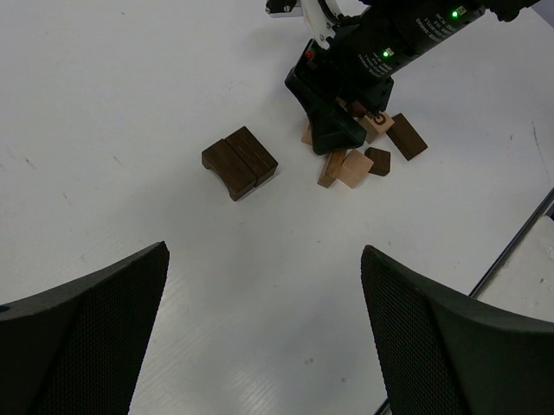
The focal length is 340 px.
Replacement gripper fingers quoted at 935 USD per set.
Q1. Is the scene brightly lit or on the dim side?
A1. On the dim side

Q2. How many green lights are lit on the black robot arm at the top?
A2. Two

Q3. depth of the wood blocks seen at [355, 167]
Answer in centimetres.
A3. 39.6

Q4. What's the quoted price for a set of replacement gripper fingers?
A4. 935 USD per set

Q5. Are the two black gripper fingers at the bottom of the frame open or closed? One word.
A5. Open

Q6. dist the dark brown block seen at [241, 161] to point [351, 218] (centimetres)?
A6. 14.7

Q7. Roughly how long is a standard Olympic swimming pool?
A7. An Olympic swimming pool is 50 metres long.

